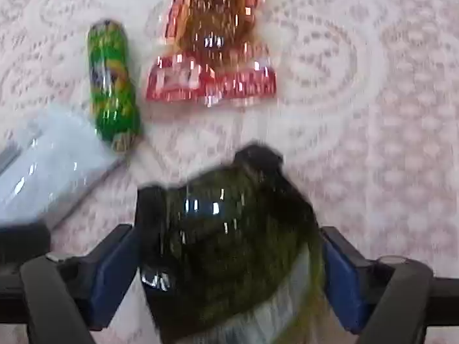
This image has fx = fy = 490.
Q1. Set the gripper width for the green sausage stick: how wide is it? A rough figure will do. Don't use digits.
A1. two centimetres

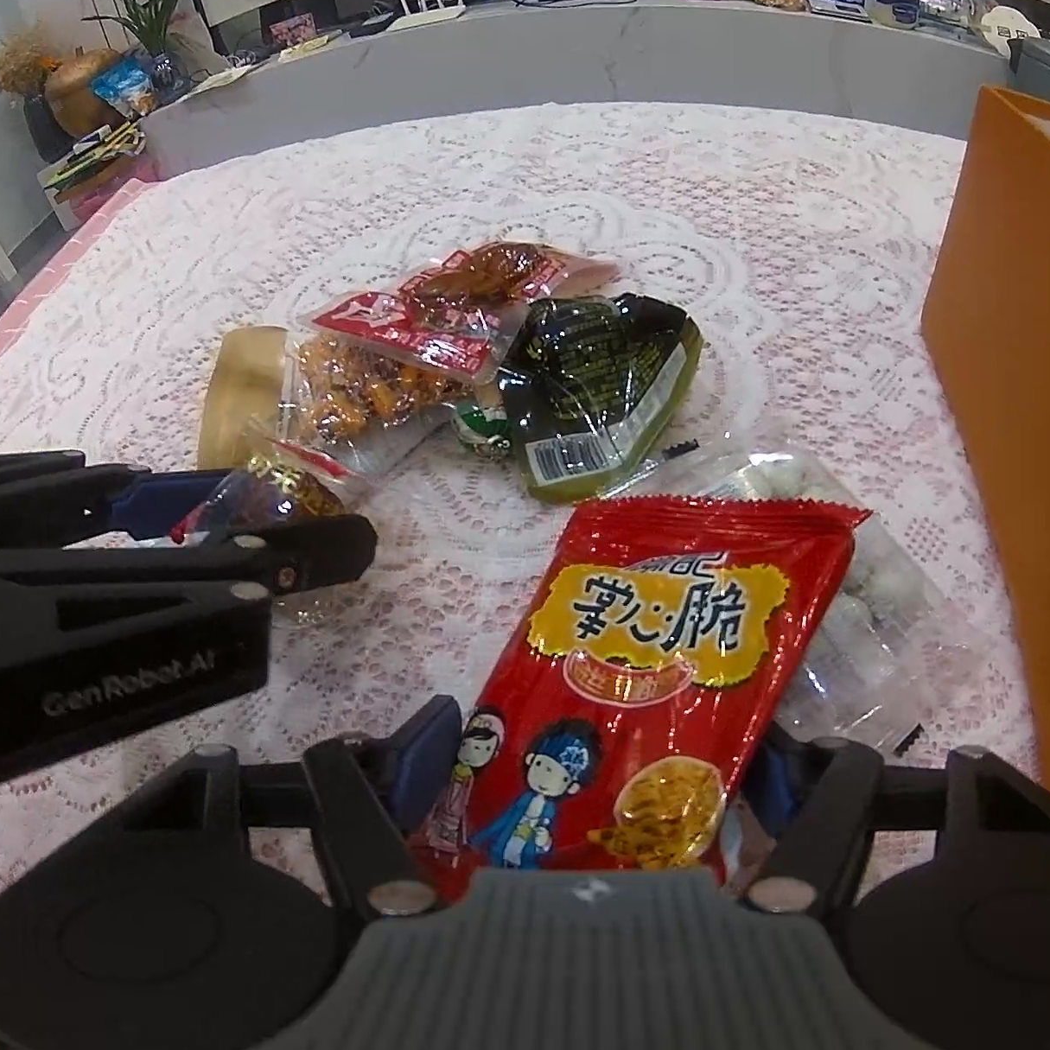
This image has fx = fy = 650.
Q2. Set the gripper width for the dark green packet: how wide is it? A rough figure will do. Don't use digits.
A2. six centimetres

